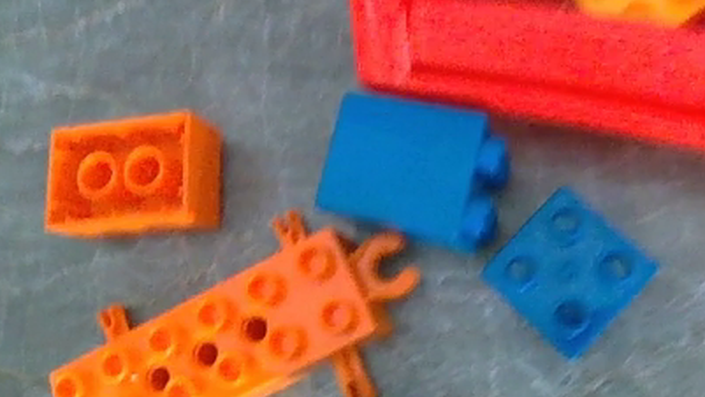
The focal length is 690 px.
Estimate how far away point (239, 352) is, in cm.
18.7
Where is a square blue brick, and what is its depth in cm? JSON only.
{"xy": [412, 167], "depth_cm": 17.2}
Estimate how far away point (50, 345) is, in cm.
22.2
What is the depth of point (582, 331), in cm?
16.3
